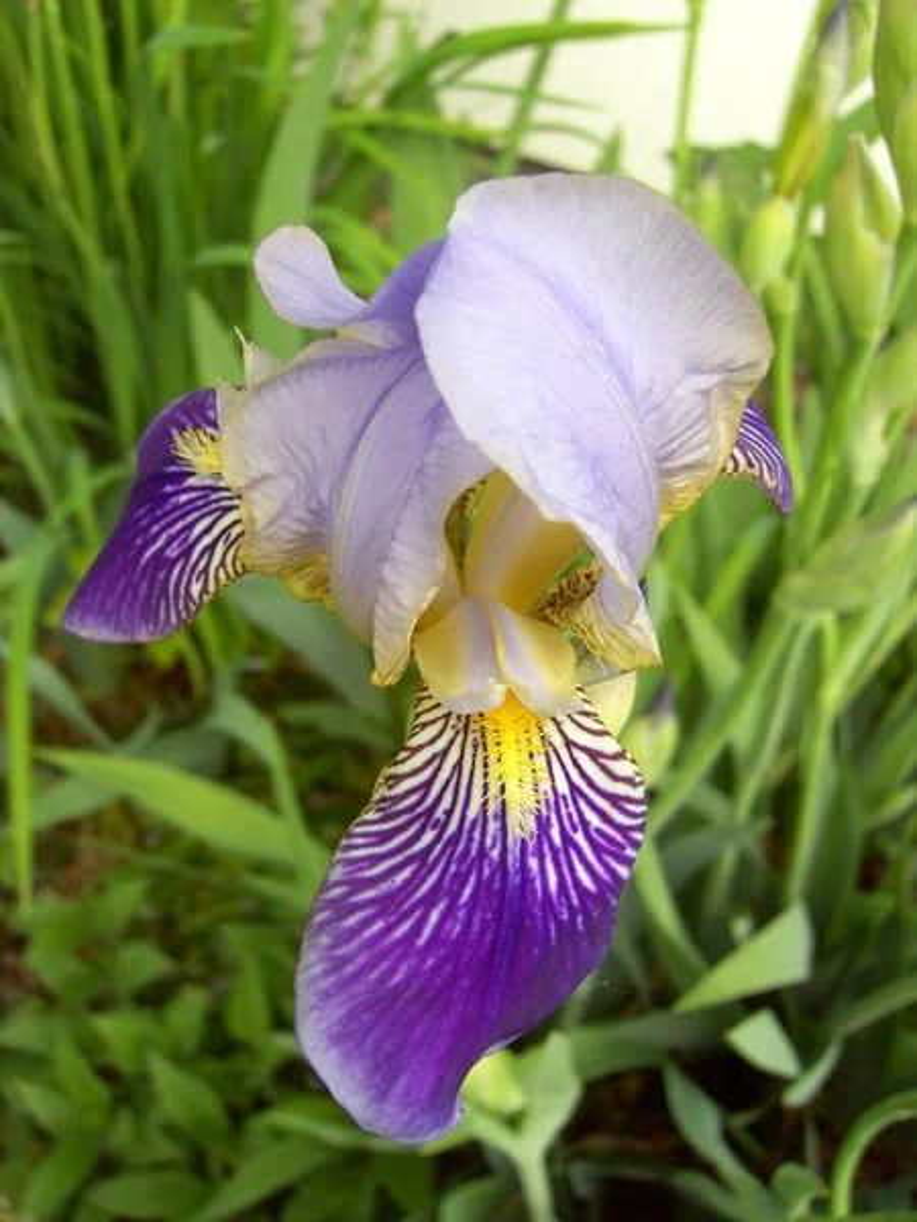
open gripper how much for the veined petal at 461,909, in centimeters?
3.6 cm
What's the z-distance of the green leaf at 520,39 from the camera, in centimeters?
39.5 cm
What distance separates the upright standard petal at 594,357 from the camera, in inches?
8.1 in
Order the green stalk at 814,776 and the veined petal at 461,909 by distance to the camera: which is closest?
The veined petal
